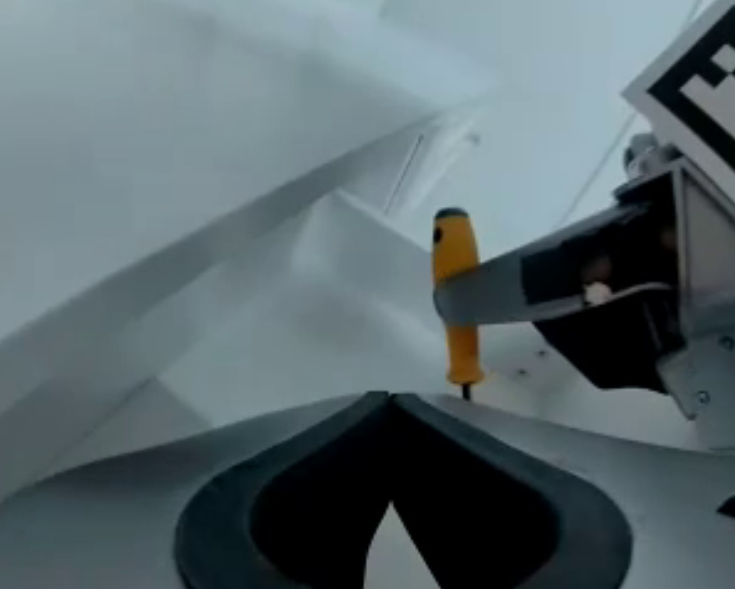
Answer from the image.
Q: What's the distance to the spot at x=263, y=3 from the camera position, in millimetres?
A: 341 mm.
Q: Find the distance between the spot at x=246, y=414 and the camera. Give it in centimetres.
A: 25.7 cm.
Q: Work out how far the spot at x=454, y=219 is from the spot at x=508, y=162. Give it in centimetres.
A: 104.2 cm.
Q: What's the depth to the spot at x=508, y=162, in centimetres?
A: 108.6 cm.
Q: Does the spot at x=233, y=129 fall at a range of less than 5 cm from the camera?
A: No.
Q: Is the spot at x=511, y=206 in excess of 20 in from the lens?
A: Yes.
